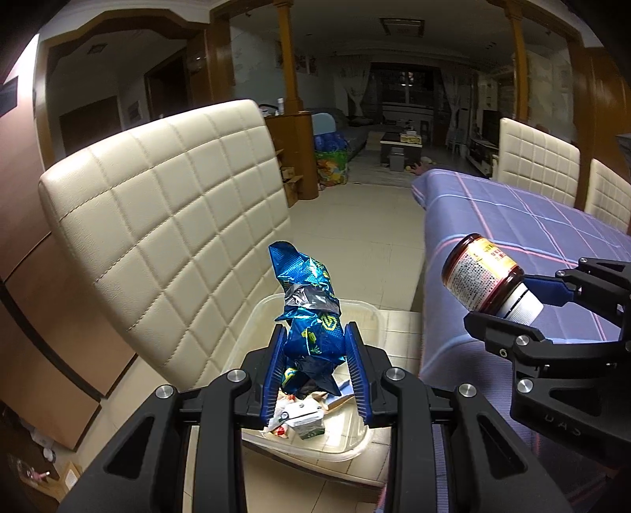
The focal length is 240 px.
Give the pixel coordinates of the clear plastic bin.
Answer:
(367, 438)

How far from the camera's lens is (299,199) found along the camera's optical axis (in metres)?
2.329

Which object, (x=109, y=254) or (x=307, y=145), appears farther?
(x=307, y=145)

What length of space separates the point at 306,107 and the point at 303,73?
656 mm

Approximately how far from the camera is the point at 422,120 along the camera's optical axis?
4.574 metres

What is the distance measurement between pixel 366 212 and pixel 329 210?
32.3 centimetres

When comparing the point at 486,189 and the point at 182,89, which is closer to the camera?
the point at 486,189

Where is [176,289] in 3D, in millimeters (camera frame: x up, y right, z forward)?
(-25, -164, 251)

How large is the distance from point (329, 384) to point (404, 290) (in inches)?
49.91

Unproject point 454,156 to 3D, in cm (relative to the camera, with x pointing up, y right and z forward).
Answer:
(218.9, 271.1, 380.4)

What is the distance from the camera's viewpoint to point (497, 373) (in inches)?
5.45

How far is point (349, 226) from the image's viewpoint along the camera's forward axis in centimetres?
185.3

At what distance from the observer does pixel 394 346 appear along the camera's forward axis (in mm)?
510

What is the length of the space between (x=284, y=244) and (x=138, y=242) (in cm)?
17.2

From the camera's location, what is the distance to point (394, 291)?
1.281 metres

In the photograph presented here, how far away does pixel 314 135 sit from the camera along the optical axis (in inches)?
91.16

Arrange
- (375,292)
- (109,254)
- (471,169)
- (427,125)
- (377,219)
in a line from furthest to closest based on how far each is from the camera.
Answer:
1. (427,125)
2. (471,169)
3. (377,219)
4. (375,292)
5. (109,254)

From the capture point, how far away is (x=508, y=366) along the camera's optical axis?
0.458 ft
